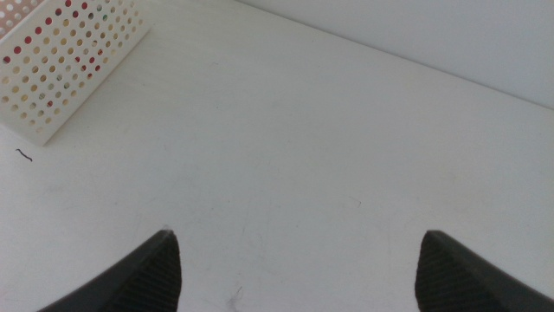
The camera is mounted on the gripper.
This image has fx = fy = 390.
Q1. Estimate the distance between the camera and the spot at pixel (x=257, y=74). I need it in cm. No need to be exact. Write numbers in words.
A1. fifty-four centimetres

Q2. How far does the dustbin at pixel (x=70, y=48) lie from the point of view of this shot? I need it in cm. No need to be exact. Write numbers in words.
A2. forty-seven centimetres

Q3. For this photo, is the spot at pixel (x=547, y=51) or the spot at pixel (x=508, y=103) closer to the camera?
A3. the spot at pixel (x=547, y=51)

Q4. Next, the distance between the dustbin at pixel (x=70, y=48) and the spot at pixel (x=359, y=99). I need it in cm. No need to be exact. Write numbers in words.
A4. thirty-six centimetres

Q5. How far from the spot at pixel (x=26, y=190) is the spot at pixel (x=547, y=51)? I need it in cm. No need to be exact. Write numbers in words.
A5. sixty-one centimetres

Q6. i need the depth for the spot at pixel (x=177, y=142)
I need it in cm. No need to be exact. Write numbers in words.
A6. forty-nine centimetres

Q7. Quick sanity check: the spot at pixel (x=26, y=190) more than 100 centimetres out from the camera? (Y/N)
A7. N

